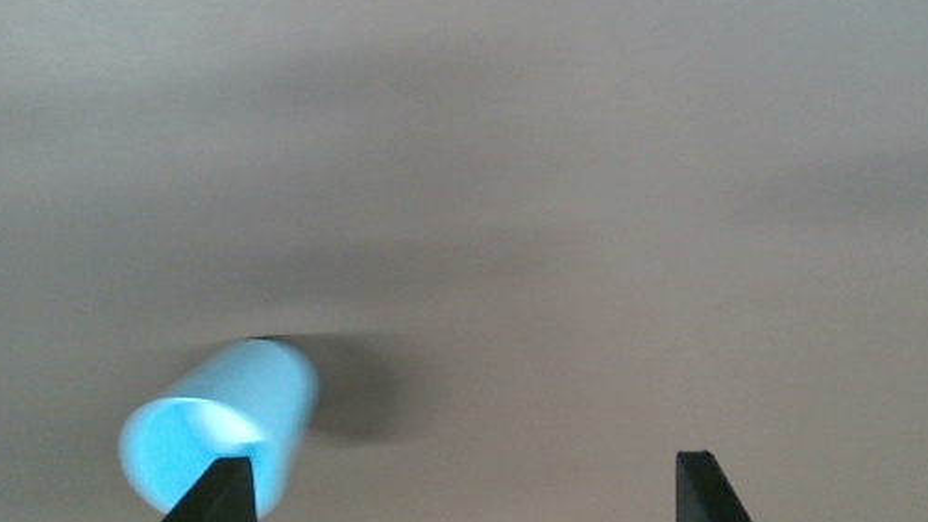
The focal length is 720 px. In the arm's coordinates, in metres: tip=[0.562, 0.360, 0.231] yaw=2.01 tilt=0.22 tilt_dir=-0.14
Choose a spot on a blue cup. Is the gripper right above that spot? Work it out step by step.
Blue cup: at (246, 402)
Going straight down, the gripper lands at: (543, 184)
Error right in the image ≈ -0.147 m
Error up in the image ≈ -0.098 m
Image right, in the arm's axes = (cos(yaw), sin(yaw)) = (cos(2.01), sin(2.01)) = (-0.425, 0.905)
Image up, in the arm's axes = (-sin(yaw), cos(yaw)) = (-0.905, -0.425)
Move = error right * image right + error up * image up = -0.147 * (-0.425, 0.905) + (-0.098) * (-0.905, -0.425) = (0.151, -0.091) m
Goal = tip + move = (0.562, 0.360) + (0.151, -0.091) = (0.713, 0.269) m
Length of the move = sqrt(0.151^2 + (-0.091)^2) = 0.176 m
Lined up (within 0.02 m)? 0.176 >= 0.02, so no
